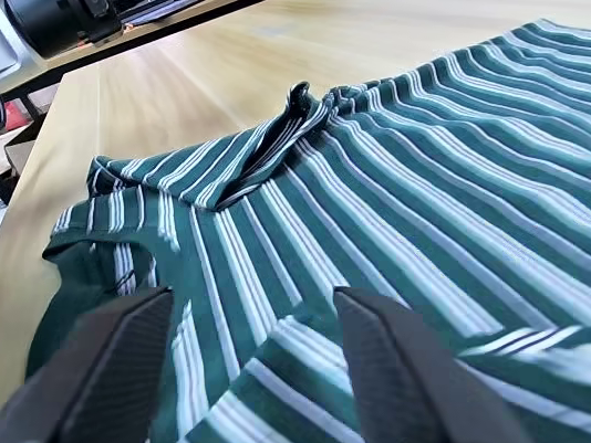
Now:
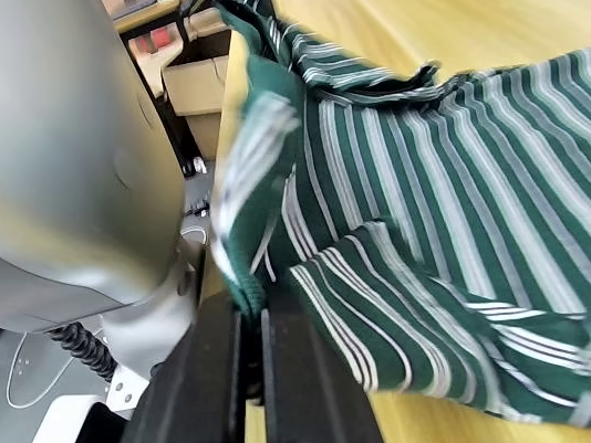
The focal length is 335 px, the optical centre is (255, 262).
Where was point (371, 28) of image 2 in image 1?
[188, 84]
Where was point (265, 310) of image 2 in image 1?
on the gripper
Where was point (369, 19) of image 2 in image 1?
[187, 77]
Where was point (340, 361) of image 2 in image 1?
on the gripper
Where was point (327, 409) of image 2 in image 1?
on the gripper
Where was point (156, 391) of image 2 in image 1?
on the gripper
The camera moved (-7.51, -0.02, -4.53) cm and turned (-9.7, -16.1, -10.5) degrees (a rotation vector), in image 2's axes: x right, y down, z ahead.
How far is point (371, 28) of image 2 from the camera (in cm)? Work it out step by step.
Same point in image 1: (188, 84)
Lens distortion: small
Corrected for the turn = (188, 84) rotated by (9.7, 16.1, 10.5) degrees = (324, 2)
Parallax in x = 324 − 371 = -47 px
Pixels from centre = 324 − 255 = 69 px
Depth = (focal length × move right − pixels from centre × move ahead) / parallax = (335 × (-7.51) − 69 × (-4.53)) / (-47) = (-2515.85 − (-312.57)) / (-47) = -2203.28 / (-47) = 46.9 cm
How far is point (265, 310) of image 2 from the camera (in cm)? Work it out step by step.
Same point in image 1: it moves with the camera, so can't triangulate
Depth ≈ 7.5 cm
